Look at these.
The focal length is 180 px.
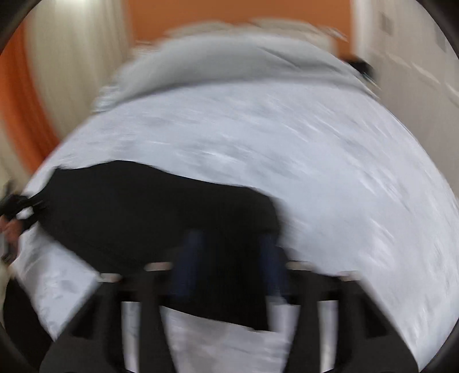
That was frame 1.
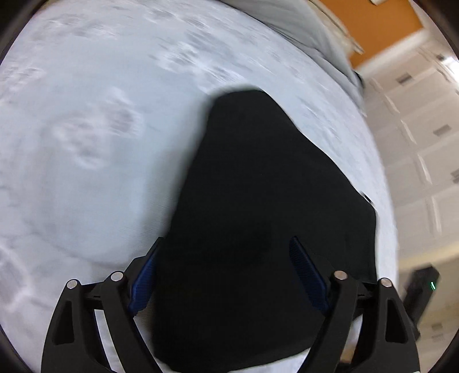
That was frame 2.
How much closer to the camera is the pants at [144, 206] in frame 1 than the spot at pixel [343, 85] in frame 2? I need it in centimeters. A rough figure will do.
55 cm

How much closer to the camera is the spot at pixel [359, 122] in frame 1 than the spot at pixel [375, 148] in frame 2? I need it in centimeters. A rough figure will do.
30 cm

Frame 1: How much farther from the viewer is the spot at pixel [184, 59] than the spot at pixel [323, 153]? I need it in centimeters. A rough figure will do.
~38 cm

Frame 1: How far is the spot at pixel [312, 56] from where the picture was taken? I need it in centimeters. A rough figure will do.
~73 cm

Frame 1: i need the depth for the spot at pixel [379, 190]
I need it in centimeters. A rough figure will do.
~24 cm

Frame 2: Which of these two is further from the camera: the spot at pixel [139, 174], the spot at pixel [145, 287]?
The spot at pixel [139, 174]

